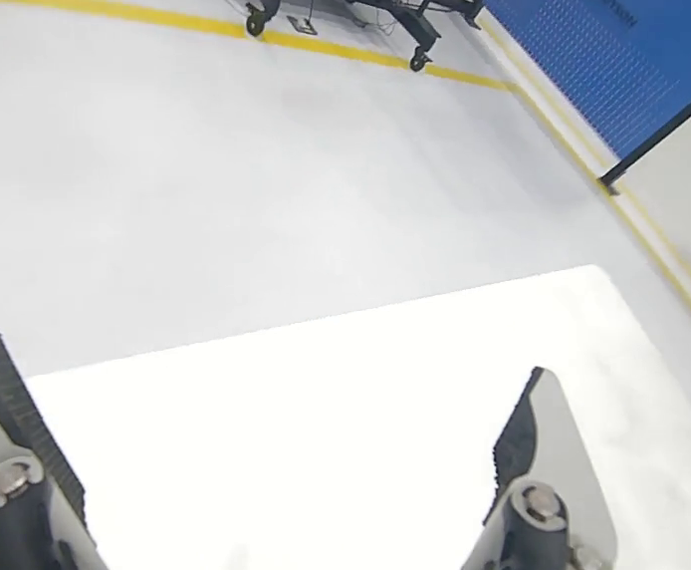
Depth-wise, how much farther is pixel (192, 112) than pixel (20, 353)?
68 cm
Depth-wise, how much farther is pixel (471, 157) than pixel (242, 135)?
79 cm
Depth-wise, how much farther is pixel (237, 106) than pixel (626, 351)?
92 cm
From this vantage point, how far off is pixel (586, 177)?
308 cm
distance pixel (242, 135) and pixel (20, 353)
99 cm
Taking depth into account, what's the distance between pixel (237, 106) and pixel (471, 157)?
117 cm
